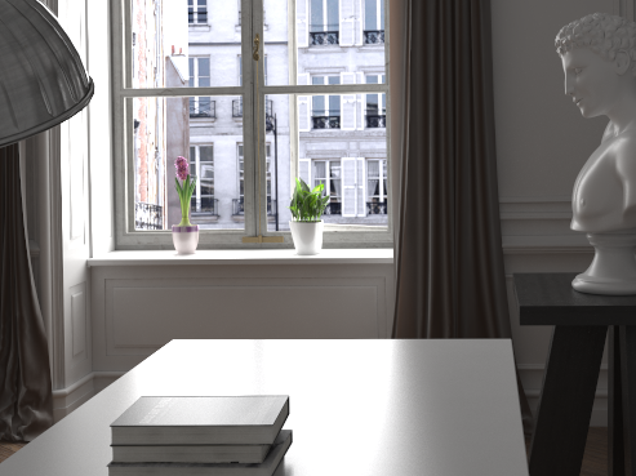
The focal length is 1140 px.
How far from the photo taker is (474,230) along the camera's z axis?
4830 millimetres

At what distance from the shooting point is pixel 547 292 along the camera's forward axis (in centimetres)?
375

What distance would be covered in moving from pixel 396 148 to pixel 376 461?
2961 mm

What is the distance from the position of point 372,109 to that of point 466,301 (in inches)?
152

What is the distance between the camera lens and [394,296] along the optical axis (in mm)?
5360

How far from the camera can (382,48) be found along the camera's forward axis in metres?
8.41

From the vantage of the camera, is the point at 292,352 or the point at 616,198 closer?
the point at 292,352

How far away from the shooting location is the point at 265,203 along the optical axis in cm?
572

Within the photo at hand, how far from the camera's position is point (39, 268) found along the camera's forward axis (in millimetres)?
5194

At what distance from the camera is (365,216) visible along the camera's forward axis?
28.1ft

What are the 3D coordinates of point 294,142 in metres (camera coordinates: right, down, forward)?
(-0.12, -0.52, 6.15)

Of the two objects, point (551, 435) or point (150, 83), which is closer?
point (551, 435)

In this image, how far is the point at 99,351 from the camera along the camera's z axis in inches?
220

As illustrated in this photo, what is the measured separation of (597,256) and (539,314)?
393mm

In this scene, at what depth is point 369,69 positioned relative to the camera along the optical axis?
332 inches

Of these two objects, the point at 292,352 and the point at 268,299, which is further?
the point at 268,299

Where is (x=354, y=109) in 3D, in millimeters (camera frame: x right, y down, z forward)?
(271, -966, 8496)

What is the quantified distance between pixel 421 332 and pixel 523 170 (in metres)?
0.82

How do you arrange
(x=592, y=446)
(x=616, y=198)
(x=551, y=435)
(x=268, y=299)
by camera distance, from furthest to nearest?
(x=268, y=299), (x=592, y=446), (x=551, y=435), (x=616, y=198)

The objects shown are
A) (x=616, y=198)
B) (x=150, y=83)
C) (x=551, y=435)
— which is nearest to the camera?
(x=616, y=198)

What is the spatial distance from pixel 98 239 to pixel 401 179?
1.66 m

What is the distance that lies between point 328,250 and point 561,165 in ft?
4.28

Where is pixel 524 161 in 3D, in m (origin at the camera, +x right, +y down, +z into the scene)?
(0.89, -0.33, 4.87)
